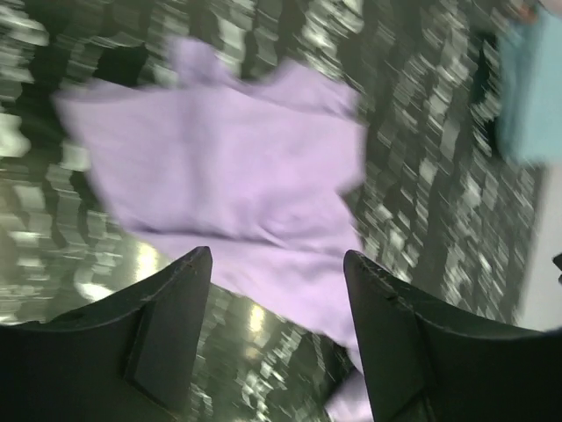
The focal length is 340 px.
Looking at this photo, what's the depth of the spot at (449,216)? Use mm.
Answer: 525
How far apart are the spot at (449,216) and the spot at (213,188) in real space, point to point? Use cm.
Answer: 38.7
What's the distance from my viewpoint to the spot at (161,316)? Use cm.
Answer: 9.1
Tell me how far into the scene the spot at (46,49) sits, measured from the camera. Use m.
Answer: 0.248
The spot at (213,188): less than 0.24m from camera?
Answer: No.
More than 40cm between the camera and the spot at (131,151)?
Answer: No.
